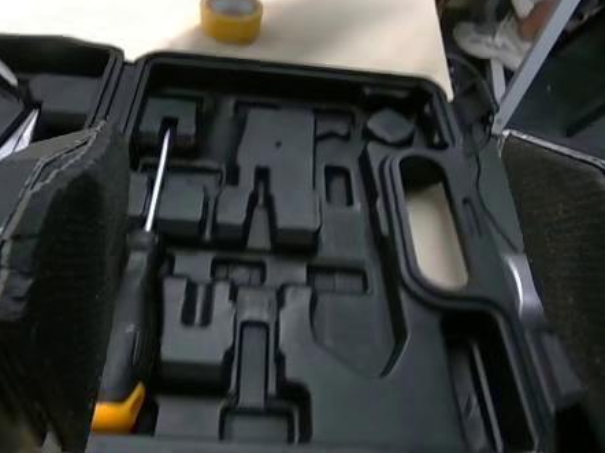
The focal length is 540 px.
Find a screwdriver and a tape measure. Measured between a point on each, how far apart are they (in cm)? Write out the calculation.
Screwdriver: at (134, 337), depth ≈ 20.1 cm
Tape measure: at (232, 13), depth ≈ 36.8 cm
Gap in the image plane ≈ 17.8 cm
Depth gap = 36.8 − 20.1 = 16.7 cm
Distance = √(gap in the image plane² + depth gap²) = √(17.8² + 16.7²) = 24.4 cm
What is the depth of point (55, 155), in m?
0.075
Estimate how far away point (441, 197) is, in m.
0.292
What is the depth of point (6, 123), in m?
0.264
